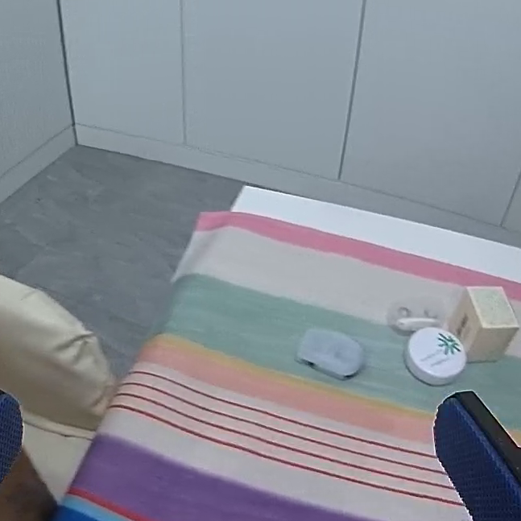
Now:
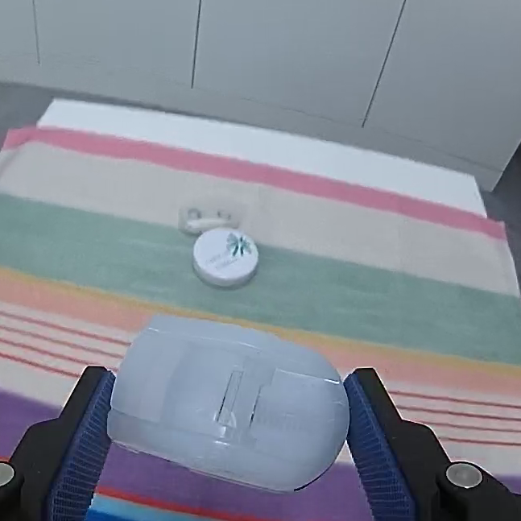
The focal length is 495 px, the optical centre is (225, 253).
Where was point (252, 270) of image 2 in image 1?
[461, 369]
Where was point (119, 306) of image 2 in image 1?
[340, 399]
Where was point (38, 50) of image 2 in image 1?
[184, 131]
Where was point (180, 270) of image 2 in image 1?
[393, 366]
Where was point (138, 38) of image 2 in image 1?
[288, 127]
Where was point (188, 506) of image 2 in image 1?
out of view
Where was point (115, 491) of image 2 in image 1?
out of view
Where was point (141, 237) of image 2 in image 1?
[354, 332]
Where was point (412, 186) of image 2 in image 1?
out of view
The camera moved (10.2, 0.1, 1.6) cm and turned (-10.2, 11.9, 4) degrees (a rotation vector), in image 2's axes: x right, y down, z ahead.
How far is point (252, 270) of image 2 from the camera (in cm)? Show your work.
Match in image 1: (461, 369)
Lens distortion: too large to triangulate
Depth by eye ≈ 41.6 cm
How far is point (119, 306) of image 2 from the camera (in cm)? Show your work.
Match in image 1: (340, 399)
Lens distortion: too large to triangulate
Depth by eye ≈ 39.3 cm
